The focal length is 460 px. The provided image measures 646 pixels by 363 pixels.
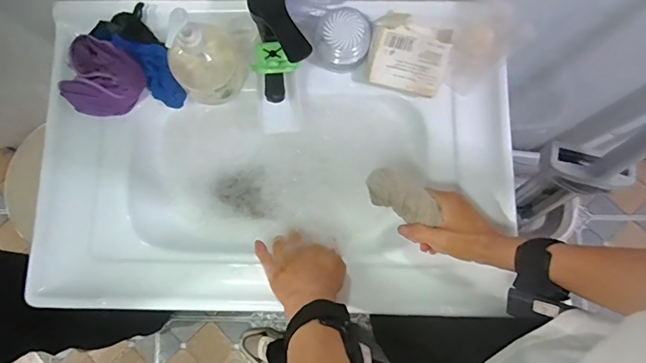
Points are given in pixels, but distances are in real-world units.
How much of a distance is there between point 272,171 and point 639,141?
0.577m

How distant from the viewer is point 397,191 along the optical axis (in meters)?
0.518

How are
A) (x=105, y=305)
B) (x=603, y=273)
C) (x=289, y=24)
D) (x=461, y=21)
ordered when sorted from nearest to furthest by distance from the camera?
(x=603, y=273)
(x=289, y=24)
(x=105, y=305)
(x=461, y=21)

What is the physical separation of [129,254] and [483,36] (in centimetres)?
53.8

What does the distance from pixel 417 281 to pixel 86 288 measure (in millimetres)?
414

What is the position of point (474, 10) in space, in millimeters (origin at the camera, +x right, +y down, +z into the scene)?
(195, -220, 608)

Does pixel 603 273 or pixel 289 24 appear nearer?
pixel 603 273

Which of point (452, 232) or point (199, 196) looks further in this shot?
point (199, 196)

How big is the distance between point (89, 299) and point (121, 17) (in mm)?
371

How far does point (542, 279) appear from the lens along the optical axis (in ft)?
1.583

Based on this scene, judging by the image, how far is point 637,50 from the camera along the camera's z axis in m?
0.860

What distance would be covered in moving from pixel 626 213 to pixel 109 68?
1.393 m

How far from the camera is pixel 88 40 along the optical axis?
0.600 metres

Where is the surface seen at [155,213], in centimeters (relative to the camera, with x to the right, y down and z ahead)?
(-22.8, 4.4, 62.2)

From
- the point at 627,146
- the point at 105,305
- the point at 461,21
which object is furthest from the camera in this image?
the point at 627,146

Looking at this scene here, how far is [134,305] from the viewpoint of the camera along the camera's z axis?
1.846ft

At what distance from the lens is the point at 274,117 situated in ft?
2.055

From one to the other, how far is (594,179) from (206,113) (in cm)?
67.4

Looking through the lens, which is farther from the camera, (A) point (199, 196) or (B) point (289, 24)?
(A) point (199, 196)

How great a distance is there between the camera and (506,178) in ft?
1.910

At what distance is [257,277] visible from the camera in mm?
580

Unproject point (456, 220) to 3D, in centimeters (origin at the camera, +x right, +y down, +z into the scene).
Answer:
(15.0, 4.4, 52.7)

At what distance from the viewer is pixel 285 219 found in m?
0.652
